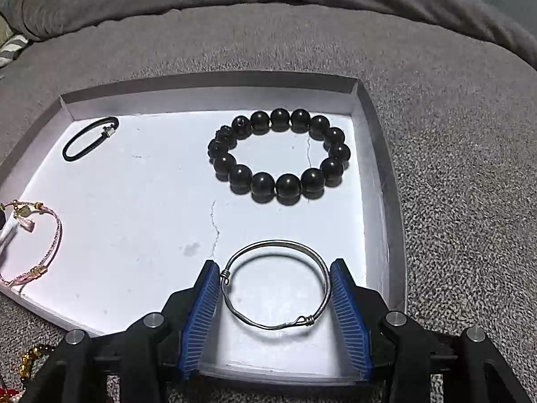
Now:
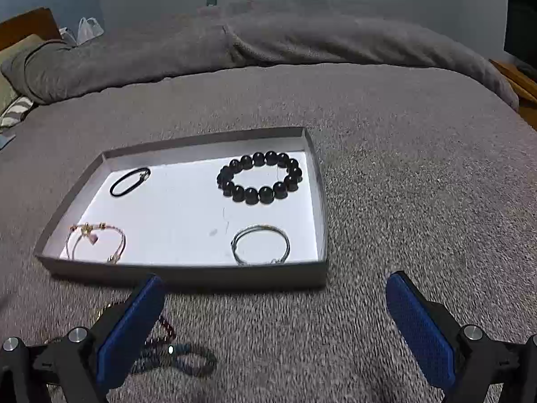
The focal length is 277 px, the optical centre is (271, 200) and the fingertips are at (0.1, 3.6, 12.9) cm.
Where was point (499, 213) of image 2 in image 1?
out of view
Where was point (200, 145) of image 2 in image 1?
[195, 88]
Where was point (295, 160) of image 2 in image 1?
[340, 131]
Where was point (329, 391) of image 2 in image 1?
out of view
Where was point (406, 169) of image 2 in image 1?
[493, 174]
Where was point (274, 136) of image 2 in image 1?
[307, 86]
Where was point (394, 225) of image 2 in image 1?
[484, 274]
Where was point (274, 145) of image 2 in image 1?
[306, 100]
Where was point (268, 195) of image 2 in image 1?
[291, 190]
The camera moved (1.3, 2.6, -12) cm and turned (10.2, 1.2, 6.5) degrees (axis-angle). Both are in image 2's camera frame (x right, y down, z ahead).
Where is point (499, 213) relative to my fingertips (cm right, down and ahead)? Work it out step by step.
Match in image 1: out of view, so can't triangulate
Depth by eye ≈ 21.7 cm
Right of the camera ≈ 24.0 cm
Down from the camera ≈ 1.4 cm
Offset = (right, down, depth) − fingertips = (24.0, 1.4, 21.7) − (0.1, 3.6, 12.9) = (23.9, -2.2, 8.8) cm
Is that point where the fingertips would close? no
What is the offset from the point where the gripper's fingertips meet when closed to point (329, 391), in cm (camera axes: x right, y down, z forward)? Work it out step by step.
Match in image 1: out of view, so can't triangulate
Depth by eye ≈ 14.2 cm
Right of the camera ≈ 3.7 cm
Down from the camera ≈ 12.2 cm
Offset = (right, down, depth) − fingertips = (3.7, 12.2, 14.2) − (0.1, 3.6, 12.9) = (3.6, 8.6, 1.3) cm
Is that point where the fingertips would close? no
